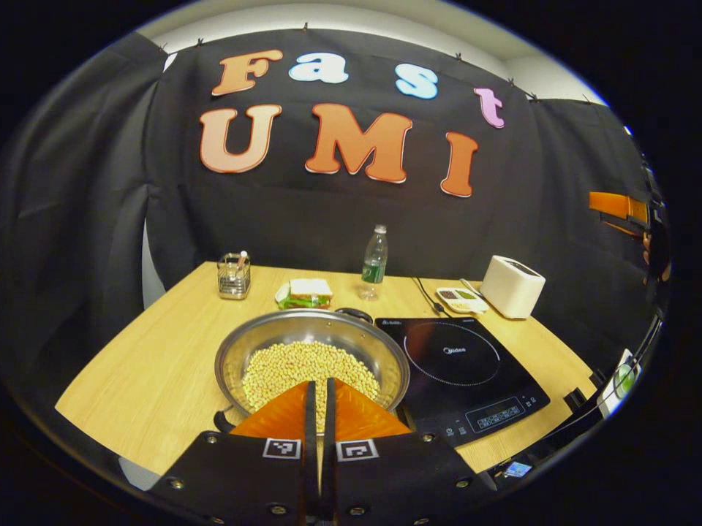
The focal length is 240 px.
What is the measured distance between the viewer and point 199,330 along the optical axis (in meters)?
0.397

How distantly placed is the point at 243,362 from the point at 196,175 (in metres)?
0.782

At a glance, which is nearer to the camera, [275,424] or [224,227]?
[275,424]

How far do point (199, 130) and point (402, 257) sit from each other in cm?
97.8

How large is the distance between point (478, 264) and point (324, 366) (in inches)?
33.00

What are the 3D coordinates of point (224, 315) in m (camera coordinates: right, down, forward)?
(-0.293, 0.140, 0.475)

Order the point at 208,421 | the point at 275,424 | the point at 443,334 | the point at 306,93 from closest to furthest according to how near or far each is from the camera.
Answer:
the point at 275,424
the point at 208,421
the point at 443,334
the point at 306,93

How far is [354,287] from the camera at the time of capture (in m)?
0.742

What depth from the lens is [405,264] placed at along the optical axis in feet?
3.037

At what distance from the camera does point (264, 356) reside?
1.102 ft

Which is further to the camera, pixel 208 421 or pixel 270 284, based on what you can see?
pixel 270 284

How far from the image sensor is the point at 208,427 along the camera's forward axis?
19.7 cm

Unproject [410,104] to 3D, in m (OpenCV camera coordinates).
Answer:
(0.252, -0.671, 0.668)

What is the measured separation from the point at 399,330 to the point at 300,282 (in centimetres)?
32.7

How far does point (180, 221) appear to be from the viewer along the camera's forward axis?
2.470 ft

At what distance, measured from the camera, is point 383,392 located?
11.36 inches

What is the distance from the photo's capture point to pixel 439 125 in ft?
2.310

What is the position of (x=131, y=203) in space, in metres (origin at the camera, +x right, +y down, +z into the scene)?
(-0.806, -0.267, 0.553)

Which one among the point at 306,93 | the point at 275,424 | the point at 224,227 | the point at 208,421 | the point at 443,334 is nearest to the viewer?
the point at 275,424

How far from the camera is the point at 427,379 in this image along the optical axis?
0.981 ft

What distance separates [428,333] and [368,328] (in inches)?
5.32

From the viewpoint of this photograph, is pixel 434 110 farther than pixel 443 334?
Yes

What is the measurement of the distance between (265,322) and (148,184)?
2.741 feet
